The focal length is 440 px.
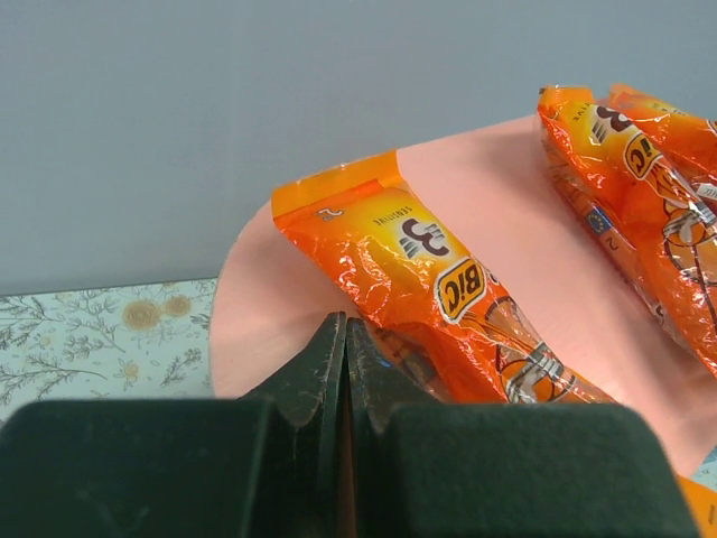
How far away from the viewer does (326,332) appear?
0.406 ft

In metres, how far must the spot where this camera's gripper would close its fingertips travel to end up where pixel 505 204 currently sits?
0.113

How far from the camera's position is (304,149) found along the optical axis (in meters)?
0.438

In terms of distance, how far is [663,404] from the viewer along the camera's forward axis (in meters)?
0.176

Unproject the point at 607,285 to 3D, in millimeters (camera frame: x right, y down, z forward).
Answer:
(120, 6, 203)

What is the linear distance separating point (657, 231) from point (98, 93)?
37.4 centimetres

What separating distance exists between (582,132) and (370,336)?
151mm

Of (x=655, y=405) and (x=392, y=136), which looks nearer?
(x=655, y=405)

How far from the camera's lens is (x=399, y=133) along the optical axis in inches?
17.98

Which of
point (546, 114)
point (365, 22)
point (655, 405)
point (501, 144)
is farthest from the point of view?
point (365, 22)

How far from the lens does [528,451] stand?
0.031 metres

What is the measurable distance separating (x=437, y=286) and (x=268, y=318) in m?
0.058

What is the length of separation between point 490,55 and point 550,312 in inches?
12.34

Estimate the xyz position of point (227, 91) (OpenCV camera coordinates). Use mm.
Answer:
(-101, -150, 362)

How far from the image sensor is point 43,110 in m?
0.329

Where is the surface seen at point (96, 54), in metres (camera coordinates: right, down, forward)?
(-0.179, -0.155, 0.307)

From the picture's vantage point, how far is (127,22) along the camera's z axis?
296 mm

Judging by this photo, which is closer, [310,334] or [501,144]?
[310,334]

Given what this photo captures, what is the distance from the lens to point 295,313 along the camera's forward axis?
15.3cm

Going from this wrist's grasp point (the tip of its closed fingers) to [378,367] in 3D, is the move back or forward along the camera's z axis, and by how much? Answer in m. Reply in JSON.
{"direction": "back", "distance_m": 0.052}

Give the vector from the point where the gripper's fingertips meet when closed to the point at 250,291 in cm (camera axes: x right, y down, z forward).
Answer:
(-3.3, -1.1, 0.3)

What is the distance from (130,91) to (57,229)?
0.180 meters

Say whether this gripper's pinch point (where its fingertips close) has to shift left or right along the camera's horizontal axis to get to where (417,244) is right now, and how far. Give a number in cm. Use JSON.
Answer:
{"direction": "right", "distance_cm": 2.3}

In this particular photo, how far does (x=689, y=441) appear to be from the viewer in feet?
0.557

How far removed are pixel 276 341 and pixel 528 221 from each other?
13.7 centimetres

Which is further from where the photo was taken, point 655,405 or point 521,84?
point 521,84

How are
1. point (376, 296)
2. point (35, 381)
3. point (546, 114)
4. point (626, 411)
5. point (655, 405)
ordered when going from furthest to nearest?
point (35, 381)
point (546, 114)
point (655, 405)
point (376, 296)
point (626, 411)
